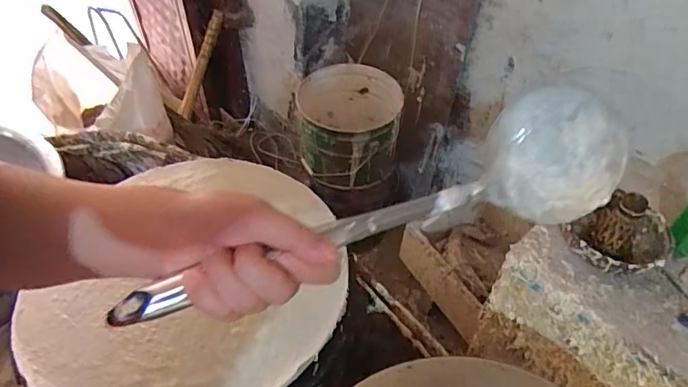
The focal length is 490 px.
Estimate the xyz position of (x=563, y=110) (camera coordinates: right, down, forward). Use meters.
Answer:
(0.155, -0.059, 0.340)

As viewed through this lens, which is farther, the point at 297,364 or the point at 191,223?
the point at 297,364

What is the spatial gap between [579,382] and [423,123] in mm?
1074

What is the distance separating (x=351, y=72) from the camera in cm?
149.2

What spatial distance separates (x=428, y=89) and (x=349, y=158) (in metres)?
0.363

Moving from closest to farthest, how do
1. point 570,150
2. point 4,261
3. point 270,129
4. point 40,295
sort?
point 570,150 → point 4,261 → point 40,295 → point 270,129

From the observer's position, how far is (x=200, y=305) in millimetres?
290

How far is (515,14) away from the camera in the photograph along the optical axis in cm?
122.2

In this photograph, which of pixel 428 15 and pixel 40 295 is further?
pixel 428 15

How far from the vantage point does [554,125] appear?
346 millimetres

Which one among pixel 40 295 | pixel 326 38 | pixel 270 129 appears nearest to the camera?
pixel 40 295

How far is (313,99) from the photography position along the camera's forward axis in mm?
1688

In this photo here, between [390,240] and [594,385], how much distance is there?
1.082 meters

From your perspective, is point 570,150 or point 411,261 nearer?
point 570,150

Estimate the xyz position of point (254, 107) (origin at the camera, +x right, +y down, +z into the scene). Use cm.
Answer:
(-35.2, -34.1, 199.3)

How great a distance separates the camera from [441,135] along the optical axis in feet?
5.338

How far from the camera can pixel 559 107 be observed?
34.2 cm

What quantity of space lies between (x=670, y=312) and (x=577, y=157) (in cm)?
41.7

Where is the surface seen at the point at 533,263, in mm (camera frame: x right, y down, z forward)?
(254, 93, 648)

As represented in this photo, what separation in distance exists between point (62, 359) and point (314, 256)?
0.405m

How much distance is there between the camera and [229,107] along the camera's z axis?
6.802ft

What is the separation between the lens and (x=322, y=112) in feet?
5.491

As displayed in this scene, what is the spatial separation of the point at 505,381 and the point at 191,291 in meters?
0.375
